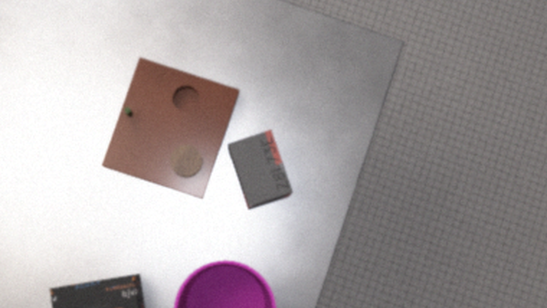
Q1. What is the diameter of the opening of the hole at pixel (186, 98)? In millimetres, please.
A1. 30

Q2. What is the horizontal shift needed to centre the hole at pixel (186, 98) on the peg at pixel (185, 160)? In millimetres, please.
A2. 72

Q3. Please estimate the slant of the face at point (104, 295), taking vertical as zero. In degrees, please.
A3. 90

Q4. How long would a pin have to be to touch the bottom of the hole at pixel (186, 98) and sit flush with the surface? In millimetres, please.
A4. 16

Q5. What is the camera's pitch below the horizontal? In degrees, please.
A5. 81

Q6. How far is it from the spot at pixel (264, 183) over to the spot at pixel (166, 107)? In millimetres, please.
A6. 147

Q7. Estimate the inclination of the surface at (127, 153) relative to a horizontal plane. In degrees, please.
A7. 0

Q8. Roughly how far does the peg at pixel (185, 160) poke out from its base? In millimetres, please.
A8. 11

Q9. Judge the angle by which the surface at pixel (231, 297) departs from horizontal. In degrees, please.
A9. 0

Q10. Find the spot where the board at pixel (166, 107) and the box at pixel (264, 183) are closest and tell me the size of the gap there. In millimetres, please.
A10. 9

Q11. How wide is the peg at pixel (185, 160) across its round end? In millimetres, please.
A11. 35

